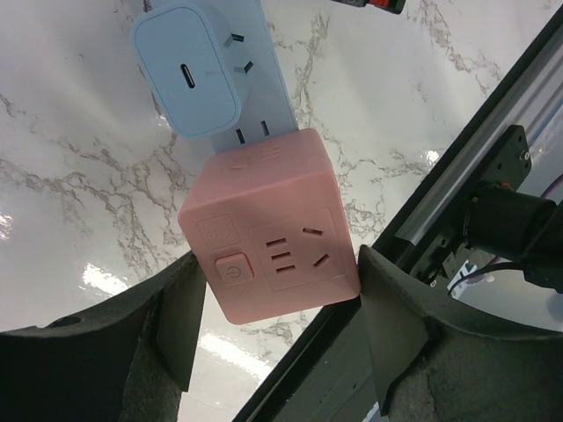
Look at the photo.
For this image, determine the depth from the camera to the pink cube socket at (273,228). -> Approximately 12 cm.
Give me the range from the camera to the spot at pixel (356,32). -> It's about 22 cm away.
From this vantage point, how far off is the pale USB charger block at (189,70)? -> About 12 cm.
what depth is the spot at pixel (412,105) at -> 27 cm.
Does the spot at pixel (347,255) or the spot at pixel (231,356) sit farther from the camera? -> the spot at pixel (231,356)
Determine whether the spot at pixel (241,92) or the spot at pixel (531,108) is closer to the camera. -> The closer one is the spot at pixel (241,92).
